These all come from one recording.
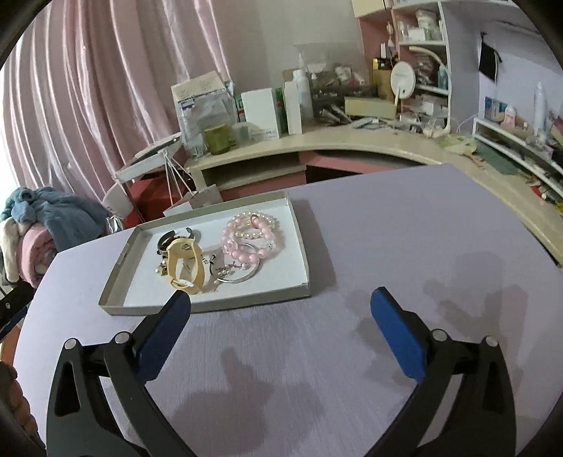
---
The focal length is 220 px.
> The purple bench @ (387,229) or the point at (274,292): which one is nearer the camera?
point at (274,292)
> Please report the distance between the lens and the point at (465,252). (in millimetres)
219
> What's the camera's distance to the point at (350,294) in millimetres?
217
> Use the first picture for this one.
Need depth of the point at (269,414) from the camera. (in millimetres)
134
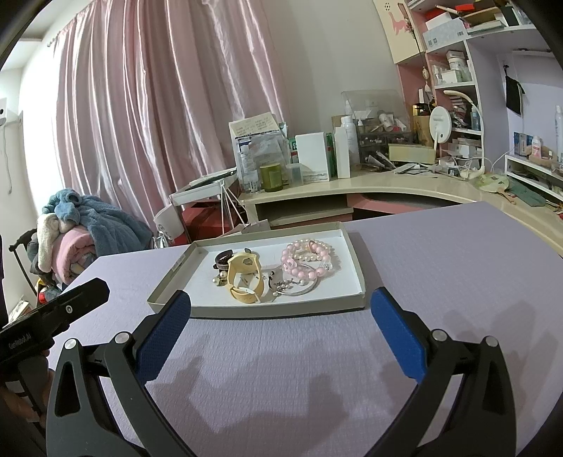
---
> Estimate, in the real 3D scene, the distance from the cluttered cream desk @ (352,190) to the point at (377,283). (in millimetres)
490
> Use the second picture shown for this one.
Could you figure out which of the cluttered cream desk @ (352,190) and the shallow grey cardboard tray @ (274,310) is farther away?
cluttered cream desk
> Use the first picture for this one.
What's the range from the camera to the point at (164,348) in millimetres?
73
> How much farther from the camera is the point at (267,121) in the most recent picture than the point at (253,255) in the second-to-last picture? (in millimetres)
568
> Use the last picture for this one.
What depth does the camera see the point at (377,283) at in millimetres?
258
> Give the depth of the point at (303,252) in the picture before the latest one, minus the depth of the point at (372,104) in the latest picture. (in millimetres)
-656
